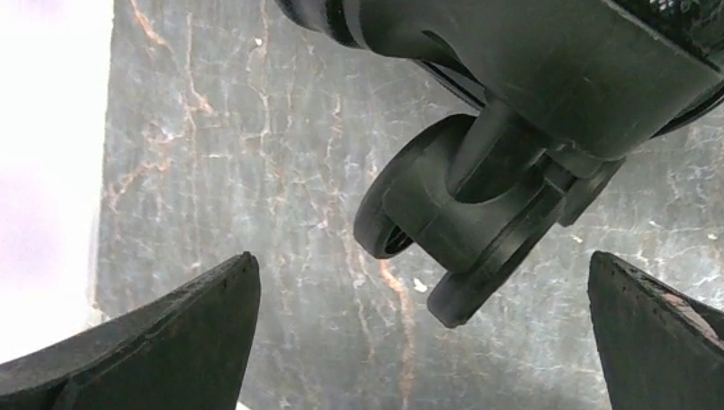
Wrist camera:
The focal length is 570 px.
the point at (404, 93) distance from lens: 362 millimeters
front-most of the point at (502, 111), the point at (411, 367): The point at (502, 111)
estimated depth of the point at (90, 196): 556 millimeters
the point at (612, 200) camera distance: 308 millimeters
